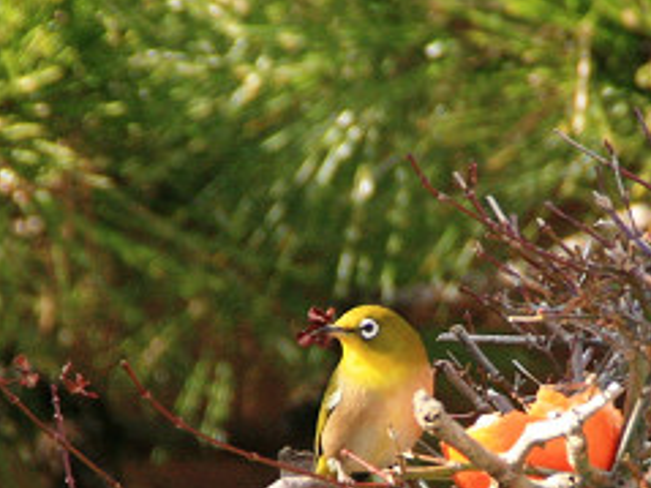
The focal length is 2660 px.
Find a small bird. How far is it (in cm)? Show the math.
Location: (371, 391)
Edges: (350, 478), (388, 309)
Size in pixels = sqrt((388 - 350)**2 + (478 - 309)**2) = 173 px
Actual size ~ 7.1 cm
Depth = focal length * actual size / size in pixels = 2660 * 7.1 / 173 = 109.2 cm
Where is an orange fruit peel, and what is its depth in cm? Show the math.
Location: (548, 451)
Edges: (450, 459), (622, 413)
Size in pixels = sqrt((622 - 450)**2 + (459 - 413)**2) = 178 px
Actual size ~ 7.3 cm
Depth = focal length * actual size / size in pixels = 2660 * 7.3 / 178 = 109.1 cm
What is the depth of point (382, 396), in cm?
109.2
